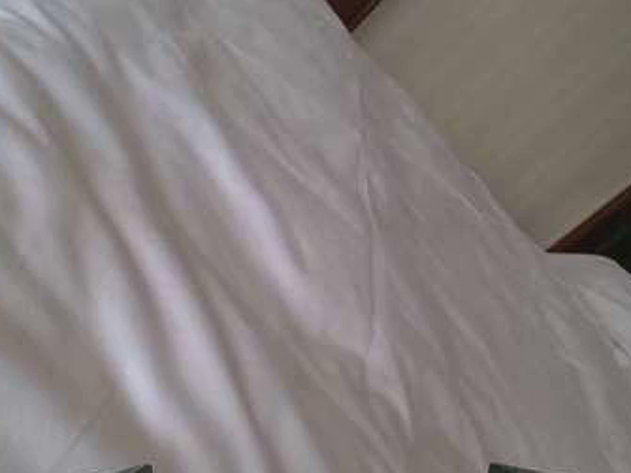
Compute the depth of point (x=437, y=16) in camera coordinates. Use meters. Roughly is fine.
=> ~3.37m
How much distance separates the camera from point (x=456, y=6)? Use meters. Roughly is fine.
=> ~3.36m
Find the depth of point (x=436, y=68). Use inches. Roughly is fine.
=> ~136in
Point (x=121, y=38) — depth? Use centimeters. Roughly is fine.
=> ~49cm
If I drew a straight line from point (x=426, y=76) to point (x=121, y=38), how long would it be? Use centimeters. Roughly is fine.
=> ~311cm
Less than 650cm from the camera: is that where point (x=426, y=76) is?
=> yes
